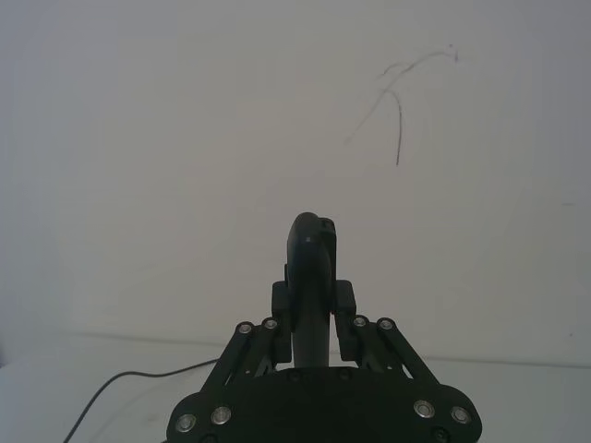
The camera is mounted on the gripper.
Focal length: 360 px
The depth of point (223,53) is 55.2 centimeters.
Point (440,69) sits 47.9 centimeters from the camera.
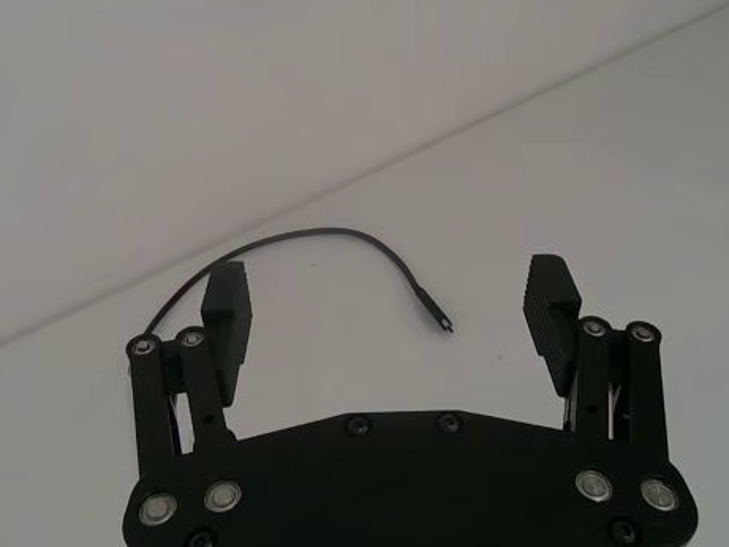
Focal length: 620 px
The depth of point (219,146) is 50.1 centimeters.
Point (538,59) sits 67.3 centimeters from the camera.
